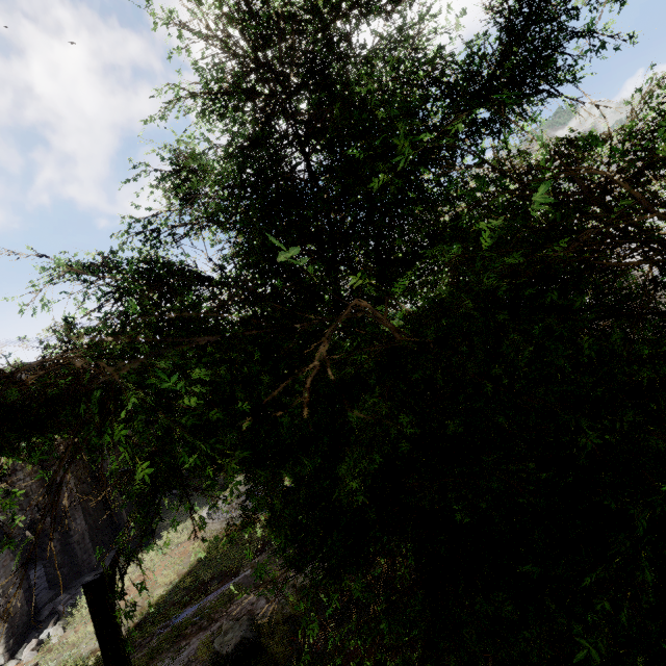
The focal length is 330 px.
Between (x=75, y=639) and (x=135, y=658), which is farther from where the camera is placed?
(x=75, y=639)

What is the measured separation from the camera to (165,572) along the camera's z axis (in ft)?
50.7

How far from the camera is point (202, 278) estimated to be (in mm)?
6355

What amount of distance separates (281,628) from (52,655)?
992cm

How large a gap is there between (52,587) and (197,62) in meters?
24.8

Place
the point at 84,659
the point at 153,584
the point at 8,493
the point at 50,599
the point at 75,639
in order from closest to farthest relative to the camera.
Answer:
the point at 8,493
the point at 84,659
the point at 75,639
the point at 153,584
the point at 50,599

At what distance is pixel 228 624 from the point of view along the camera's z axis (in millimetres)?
11023

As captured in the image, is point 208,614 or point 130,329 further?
point 208,614

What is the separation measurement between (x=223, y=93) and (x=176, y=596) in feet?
58.9

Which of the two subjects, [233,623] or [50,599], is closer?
[233,623]

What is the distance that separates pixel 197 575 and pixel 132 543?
824cm

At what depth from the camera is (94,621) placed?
603cm

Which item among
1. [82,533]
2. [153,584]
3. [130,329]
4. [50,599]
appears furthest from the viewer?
[82,533]

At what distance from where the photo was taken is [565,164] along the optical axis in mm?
1973

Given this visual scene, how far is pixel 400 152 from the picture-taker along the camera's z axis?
7.29ft

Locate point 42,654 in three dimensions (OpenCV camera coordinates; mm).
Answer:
(-11443, 12631, 13102)

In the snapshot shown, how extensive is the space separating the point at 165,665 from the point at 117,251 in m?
13.0

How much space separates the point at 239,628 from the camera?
35.7 feet

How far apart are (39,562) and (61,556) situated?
6.87 metres

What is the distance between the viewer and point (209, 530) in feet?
60.8

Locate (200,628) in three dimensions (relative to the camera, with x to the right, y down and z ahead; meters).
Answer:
(-4.66, 10.35, 11.69)

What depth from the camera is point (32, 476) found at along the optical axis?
1742 cm

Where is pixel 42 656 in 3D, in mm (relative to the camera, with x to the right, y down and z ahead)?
(-11341, 12599, 12984)
